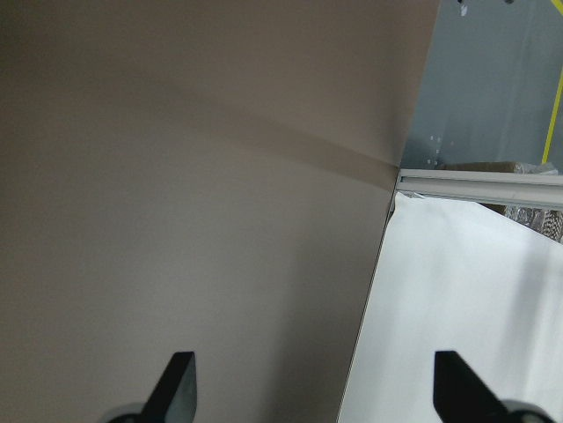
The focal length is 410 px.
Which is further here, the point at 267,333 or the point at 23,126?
the point at 267,333

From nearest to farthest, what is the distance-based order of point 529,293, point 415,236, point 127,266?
point 127,266 < point 415,236 < point 529,293

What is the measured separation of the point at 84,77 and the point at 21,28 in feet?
0.159

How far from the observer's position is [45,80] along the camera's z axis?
290 mm

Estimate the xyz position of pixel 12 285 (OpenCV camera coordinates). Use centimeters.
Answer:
(-19.0, 5.3, 28.5)

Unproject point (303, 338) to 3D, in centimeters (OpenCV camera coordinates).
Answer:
(2.2, 13.5, 42.8)

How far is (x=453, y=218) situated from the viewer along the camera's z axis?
56.3cm

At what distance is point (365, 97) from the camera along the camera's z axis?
1.476 ft

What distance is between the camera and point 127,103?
321 mm

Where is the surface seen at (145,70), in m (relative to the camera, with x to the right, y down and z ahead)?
(-0.110, -0.112, 0.327)

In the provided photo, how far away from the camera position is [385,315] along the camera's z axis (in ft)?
1.634

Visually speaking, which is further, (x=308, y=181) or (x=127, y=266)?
(x=308, y=181)

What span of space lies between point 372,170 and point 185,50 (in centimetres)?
23.8

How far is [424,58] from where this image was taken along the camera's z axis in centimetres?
49.2

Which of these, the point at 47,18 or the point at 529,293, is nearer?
the point at 47,18

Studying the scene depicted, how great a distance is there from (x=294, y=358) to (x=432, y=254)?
0.795 ft

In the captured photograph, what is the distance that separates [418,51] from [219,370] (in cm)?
41.8

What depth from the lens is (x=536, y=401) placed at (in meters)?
0.736

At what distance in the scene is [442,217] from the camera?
54.9 cm

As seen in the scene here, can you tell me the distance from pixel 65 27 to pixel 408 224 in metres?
0.411

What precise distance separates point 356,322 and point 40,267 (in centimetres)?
32.6

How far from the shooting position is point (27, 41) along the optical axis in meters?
0.283

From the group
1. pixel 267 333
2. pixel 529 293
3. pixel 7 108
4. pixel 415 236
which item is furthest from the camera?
pixel 529 293
